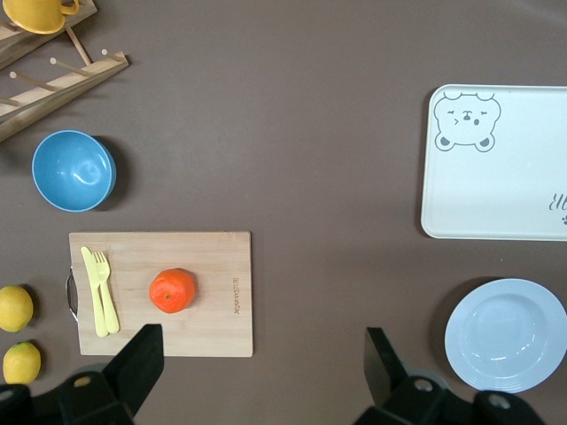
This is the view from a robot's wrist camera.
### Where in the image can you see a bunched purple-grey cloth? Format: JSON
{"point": null}

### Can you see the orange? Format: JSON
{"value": true}

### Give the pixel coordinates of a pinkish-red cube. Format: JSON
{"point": null}

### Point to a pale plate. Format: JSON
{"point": [506, 335]}

